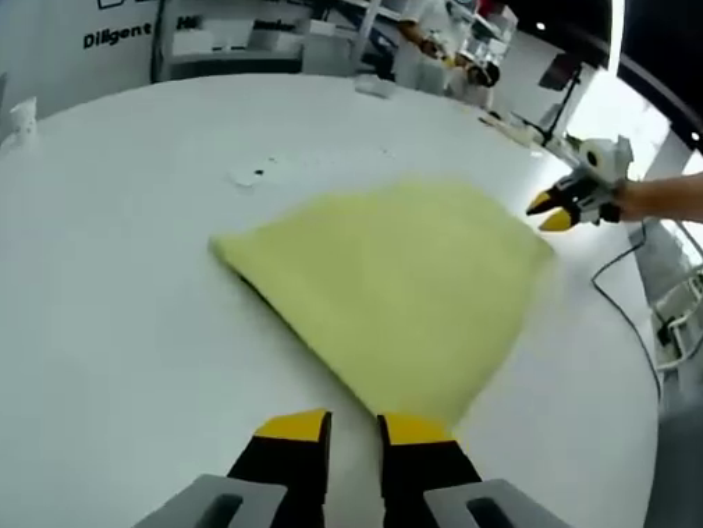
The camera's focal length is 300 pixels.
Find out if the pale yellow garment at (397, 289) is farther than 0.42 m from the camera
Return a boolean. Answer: False
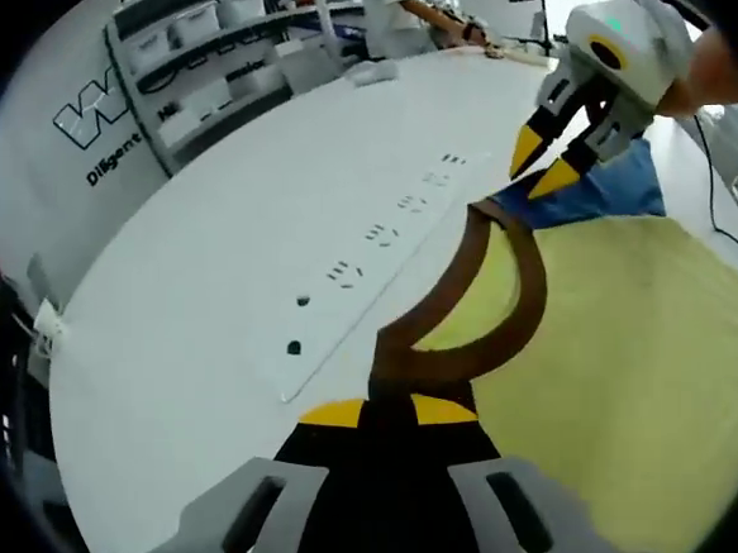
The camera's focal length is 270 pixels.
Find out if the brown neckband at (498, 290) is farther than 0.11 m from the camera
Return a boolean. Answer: True
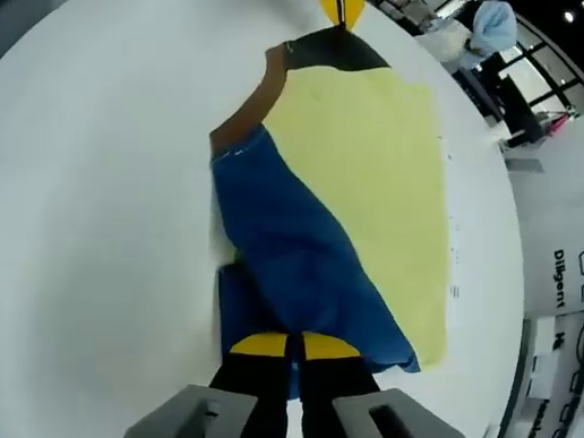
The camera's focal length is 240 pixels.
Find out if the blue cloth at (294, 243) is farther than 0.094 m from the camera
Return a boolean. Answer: True
